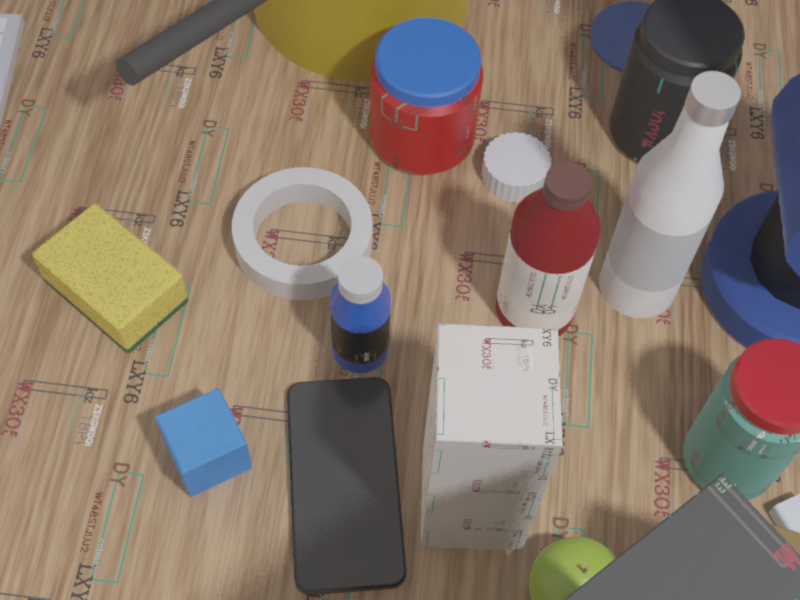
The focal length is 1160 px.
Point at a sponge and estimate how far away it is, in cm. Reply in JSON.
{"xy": [111, 277], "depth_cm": 84.8}
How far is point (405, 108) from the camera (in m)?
0.881
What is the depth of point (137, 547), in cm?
78.8
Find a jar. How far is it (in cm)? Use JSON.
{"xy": [749, 420], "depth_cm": 72.1}
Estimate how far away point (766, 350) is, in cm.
73.2
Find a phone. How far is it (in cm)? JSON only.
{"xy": [344, 487], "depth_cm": 80.6}
